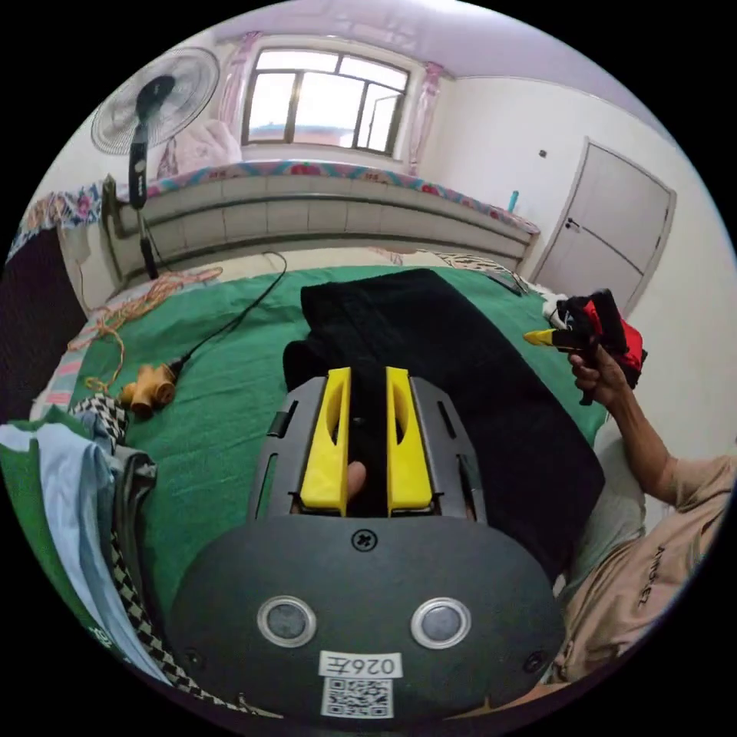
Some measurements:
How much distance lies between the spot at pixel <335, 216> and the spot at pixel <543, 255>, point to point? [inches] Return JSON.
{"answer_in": 91.7}
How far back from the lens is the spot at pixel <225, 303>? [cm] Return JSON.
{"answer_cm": 38.7}
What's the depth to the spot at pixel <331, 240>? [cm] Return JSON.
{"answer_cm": 114.6}
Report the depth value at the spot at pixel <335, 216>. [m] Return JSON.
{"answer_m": 1.038}
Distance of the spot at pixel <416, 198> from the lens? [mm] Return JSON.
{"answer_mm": 1111}
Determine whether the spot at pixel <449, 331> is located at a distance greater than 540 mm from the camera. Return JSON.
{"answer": false}
